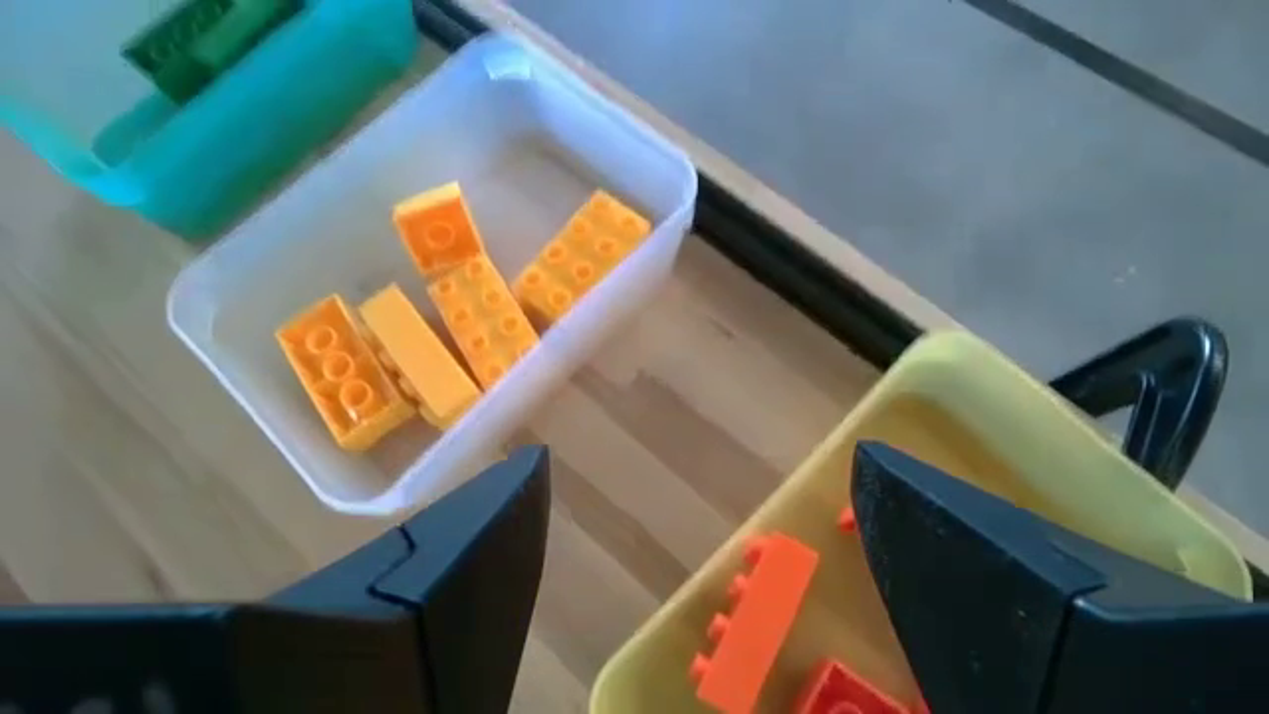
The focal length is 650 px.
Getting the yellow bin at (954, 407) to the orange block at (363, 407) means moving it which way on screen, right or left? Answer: left
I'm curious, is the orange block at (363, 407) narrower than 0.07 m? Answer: yes
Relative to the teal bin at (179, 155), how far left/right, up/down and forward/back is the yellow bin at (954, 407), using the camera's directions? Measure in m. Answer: right by 0.338, down by 0.111, back by 0.014
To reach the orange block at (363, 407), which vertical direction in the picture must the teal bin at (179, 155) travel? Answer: down
